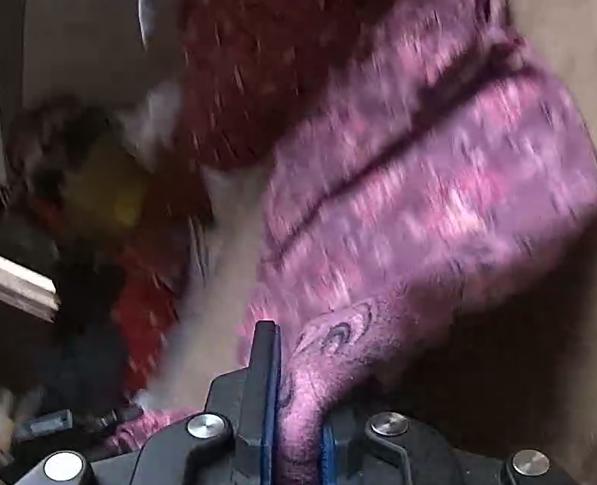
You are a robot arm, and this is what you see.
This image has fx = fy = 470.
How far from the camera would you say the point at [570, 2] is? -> 8.8in
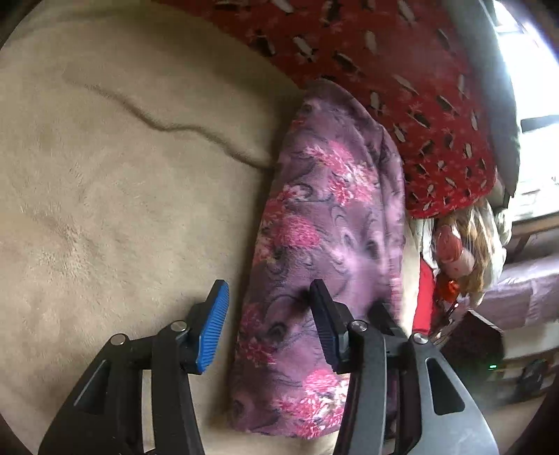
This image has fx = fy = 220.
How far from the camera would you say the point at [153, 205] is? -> 4.9in
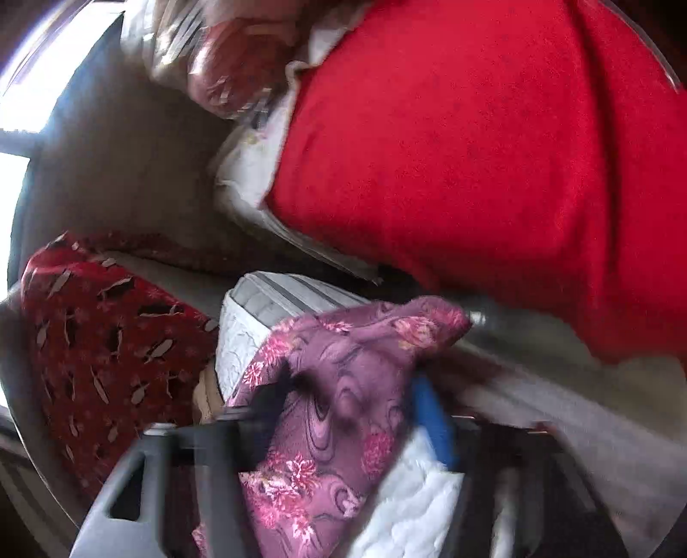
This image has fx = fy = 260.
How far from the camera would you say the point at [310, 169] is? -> 7.6in
